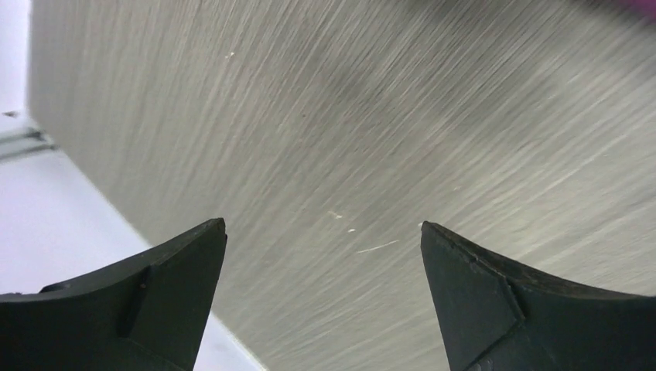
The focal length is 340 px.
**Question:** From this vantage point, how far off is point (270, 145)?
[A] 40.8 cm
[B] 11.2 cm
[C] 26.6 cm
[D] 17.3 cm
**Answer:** C

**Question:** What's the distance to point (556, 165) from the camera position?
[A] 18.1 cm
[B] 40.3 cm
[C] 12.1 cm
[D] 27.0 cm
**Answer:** A

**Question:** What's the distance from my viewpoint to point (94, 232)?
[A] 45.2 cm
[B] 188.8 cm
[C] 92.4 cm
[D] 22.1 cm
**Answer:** A

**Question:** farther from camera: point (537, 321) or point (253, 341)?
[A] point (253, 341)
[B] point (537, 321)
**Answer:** A

